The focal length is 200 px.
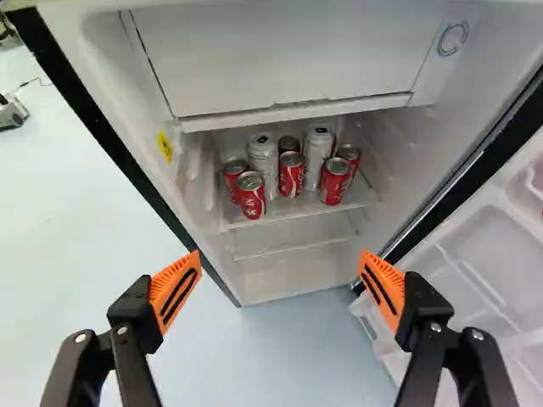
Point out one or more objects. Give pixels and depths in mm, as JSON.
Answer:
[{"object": "dark-topped can", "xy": [290, 142], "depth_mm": 475}, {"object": "shelf", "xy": [293, 212], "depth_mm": 470}, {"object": "fridge", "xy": [200, 225], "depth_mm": 335}]

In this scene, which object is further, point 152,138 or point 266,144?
point 266,144

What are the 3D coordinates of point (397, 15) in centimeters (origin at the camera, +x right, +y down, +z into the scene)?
(12.8, -21.4, 21.3)

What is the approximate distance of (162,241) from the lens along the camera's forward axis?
87.8cm

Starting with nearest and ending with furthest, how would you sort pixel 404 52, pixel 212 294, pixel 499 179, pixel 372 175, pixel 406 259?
1. pixel 499 179
2. pixel 404 52
3. pixel 406 259
4. pixel 372 175
5. pixel 212 294

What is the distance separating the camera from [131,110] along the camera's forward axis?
0.587 ft

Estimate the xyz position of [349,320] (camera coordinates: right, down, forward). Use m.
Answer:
(0.235, 0.367, 0.686)

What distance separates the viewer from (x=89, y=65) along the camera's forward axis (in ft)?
0.45

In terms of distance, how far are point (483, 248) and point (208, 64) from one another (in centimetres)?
39.9

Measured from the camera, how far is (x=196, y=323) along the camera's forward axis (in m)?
0.69

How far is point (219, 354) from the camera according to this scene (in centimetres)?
63.0

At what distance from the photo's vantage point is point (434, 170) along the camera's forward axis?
336 millimetres

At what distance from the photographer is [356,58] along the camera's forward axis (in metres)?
0.24

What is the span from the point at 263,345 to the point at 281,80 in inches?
27.95

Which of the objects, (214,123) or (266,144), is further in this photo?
(266,144)

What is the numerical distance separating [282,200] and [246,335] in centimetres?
47.8

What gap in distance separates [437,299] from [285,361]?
653 millimetres

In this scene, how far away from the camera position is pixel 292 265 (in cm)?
78.1
